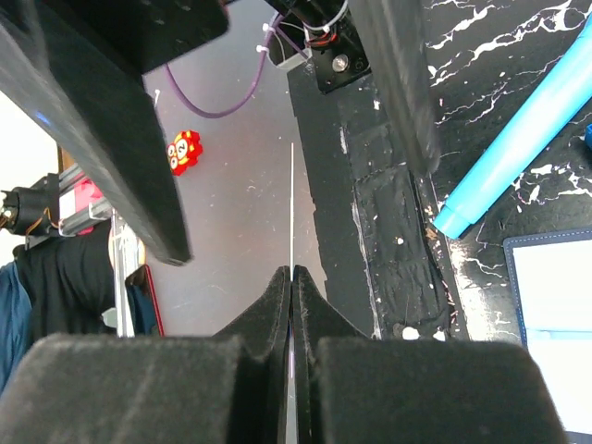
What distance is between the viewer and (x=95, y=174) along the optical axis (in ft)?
0.30

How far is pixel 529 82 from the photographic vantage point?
1.001 feet

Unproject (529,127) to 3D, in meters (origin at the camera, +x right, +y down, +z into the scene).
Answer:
(0.178, -0.075, 0.274)

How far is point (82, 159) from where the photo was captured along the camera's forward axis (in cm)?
9.0

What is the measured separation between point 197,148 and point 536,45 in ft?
1.43

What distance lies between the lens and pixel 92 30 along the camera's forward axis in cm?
10.4

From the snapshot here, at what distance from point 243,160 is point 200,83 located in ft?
0.57

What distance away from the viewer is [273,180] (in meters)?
0.47

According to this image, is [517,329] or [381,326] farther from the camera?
[381,326]

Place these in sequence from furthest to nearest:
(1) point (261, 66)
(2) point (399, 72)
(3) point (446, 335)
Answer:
(1) point (261, 66) → (3) point (446, 335) → (2) point (399, 72)

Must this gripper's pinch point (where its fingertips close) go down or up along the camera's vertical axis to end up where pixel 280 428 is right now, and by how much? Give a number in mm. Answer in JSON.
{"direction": "down", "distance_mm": 19}

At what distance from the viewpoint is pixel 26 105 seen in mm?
86

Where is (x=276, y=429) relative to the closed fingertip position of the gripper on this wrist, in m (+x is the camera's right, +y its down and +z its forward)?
(-0.002, 0.019, -0.081)

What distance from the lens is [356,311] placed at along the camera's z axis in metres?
0.39

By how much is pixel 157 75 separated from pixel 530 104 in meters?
0.60

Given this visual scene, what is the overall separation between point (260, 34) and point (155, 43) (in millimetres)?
427

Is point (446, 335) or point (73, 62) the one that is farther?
point (446, 335)

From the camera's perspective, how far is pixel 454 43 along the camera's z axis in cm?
34.5

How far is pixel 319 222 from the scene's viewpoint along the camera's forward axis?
16.58 inches

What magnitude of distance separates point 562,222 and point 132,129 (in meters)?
0.32

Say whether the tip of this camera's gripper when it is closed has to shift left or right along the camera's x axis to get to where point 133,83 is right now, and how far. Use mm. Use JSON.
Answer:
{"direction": "left", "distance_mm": 51}

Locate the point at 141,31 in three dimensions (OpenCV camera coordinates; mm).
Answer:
(-52, -65, 120)

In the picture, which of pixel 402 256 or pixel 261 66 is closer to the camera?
pixel 402 256

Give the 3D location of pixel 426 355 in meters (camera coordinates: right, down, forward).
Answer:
(0.012, 0.012, 0.032)

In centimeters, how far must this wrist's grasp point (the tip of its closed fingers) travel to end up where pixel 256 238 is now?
33.4

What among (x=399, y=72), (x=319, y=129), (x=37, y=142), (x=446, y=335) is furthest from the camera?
(x=37, y=142)

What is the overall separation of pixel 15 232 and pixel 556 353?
96.7cm
